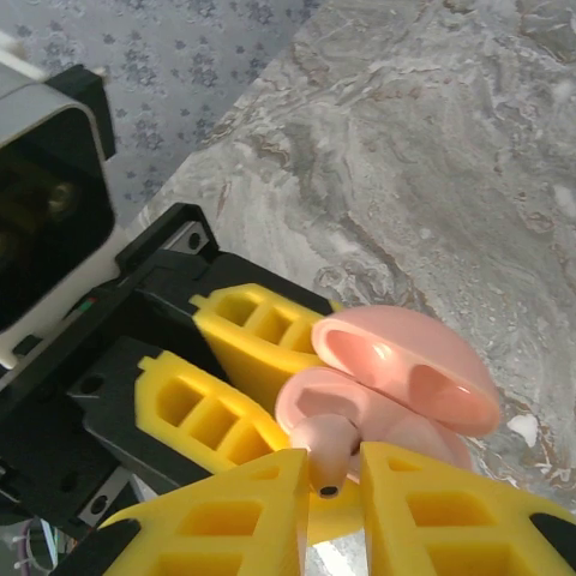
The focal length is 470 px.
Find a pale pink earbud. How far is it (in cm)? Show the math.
Location: (330, 438)
Endpoints: (313, 416), (345, 478)
Size in the image = √((345 - 313)² + (478 - 416)²) = 70 px
True size ≈ 1.4 cm
Distance = focal length · true size / size in the image = 470 · 1.4 / 70 = 9.4 cm
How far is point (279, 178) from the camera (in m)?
0.53
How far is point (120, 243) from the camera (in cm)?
14.8
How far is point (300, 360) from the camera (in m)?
0.12
